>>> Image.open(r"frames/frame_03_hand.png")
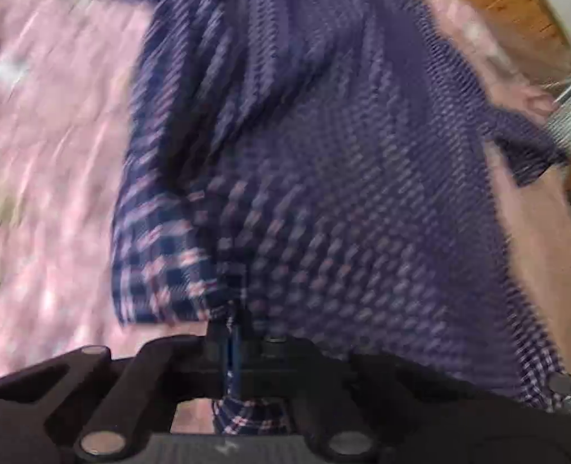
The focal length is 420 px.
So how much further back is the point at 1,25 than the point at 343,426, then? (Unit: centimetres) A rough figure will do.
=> 10 cm.
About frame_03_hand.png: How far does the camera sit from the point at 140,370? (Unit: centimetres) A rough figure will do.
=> Maybe 8 cm.
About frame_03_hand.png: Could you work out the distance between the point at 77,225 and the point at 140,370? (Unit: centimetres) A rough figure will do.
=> Roughly 11 cm.
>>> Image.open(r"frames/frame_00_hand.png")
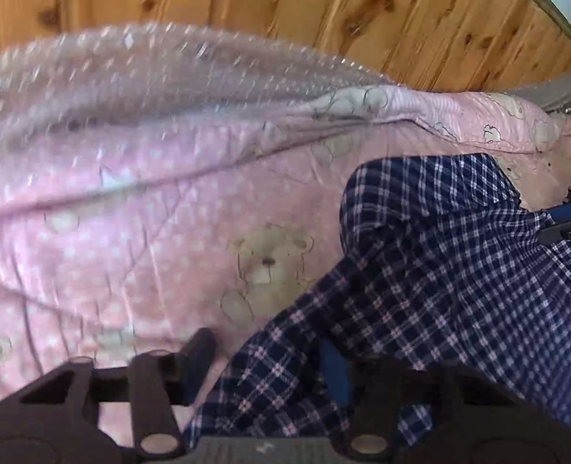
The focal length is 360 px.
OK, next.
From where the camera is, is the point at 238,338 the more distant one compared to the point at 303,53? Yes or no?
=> no
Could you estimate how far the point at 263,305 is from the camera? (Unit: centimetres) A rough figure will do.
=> It's about 17 cm away.
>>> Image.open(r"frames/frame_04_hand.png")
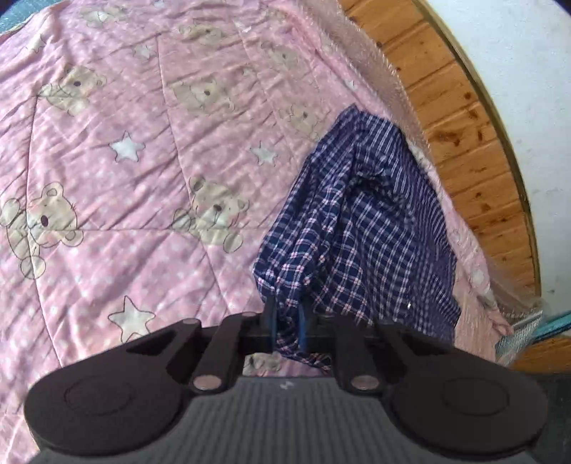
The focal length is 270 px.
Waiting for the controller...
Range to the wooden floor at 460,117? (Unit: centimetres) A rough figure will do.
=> Roughly 39 cm from the viewpoint.
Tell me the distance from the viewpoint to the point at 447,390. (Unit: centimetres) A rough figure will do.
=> The point at 447,390 sits about 5 cm away.
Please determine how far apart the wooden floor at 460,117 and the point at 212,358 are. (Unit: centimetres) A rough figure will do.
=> ~55 cm
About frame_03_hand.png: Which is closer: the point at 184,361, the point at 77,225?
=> It's the point at 184,361.
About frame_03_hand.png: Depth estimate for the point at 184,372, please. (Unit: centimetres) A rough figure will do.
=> Roughly 9 cm from the viewpoint.
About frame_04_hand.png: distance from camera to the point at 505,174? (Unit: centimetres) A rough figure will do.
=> Close to 42 cm.
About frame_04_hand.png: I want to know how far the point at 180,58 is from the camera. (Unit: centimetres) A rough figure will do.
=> Somewhere near 21 cm.
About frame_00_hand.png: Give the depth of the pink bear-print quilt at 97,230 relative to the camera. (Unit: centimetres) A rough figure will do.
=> I'd say 16 cm.
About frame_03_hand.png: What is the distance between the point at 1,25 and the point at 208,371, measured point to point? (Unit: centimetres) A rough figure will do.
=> About 21 cm, straight-line.
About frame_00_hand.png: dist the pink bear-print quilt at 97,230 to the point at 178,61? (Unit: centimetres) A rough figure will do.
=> Looks like 10 cm.
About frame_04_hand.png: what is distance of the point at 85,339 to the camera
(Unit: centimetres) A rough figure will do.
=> I'd estimate 11 cm.
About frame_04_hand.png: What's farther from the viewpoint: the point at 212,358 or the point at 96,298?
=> That's the point at 96,298.
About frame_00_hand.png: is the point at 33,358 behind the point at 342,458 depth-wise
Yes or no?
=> yes
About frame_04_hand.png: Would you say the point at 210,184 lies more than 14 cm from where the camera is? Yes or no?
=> yes
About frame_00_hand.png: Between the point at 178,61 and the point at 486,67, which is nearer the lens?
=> The closer one is the point at 178,61.
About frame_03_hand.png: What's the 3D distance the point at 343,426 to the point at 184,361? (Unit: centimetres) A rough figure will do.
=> It comes to 5 cm.
